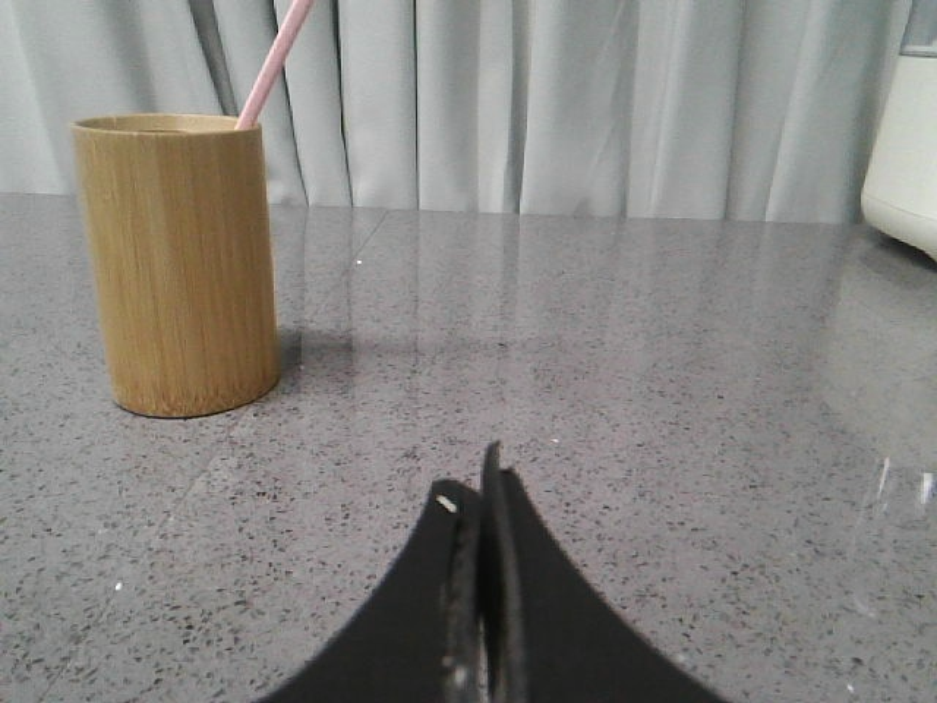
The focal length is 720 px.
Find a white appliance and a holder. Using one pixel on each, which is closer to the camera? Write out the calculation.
White appliance: pixel (904, 126), depth ~ 60.8 cm
Holder: pixel (179, 264), depth ~ 31.3 cm
Depths: 31.3 < 60.8
Closer: holder
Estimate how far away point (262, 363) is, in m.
0.359
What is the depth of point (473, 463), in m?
0.311
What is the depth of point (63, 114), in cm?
75.0
